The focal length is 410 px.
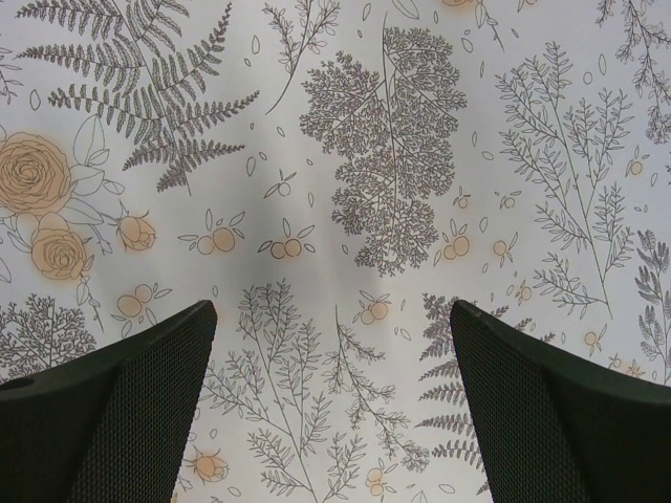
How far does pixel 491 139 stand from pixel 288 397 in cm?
18.5

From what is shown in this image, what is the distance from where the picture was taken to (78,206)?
0.674 feet

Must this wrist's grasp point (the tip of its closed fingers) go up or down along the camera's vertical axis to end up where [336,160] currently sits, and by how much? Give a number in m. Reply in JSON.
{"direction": "up", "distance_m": 0.070}

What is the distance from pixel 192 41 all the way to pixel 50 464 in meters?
0.20

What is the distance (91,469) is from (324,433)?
18.4 centimetres

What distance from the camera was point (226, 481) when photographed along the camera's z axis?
239 mm

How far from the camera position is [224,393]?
23.1 centimetres

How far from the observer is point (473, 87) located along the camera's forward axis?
0.731ft

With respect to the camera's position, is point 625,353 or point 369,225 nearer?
point 369,225

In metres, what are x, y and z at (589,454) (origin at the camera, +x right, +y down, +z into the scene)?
(0.042, 0.033, 0.068)

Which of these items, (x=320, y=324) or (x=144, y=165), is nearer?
(x=144, y=165)

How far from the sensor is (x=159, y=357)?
0.337 ft

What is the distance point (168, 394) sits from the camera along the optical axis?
107 mm

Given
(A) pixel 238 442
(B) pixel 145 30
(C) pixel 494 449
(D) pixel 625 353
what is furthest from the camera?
(D) pixel 625 353

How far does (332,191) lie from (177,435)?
143mm

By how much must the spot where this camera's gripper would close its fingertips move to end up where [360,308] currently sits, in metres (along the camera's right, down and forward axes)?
(0.015, 0.011, 0.084)

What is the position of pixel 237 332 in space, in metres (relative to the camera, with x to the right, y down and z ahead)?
(-0.054, 0.042, 0.226)

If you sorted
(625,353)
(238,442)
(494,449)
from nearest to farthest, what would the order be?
(494,449), (238,442), (625,353)

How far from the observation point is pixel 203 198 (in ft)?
0.70

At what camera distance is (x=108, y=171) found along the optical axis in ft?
0.67

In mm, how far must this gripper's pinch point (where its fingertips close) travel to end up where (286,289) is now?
81

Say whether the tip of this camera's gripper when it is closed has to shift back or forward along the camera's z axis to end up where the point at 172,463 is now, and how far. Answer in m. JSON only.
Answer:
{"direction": "back", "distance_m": 0.039}

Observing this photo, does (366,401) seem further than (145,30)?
Yes

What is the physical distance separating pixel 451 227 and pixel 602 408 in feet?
0.58

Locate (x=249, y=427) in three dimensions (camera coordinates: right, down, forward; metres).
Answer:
(-0.050, 0.098, 0.236)

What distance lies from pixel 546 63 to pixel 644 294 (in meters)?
0.16

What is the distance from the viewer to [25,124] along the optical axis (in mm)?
196
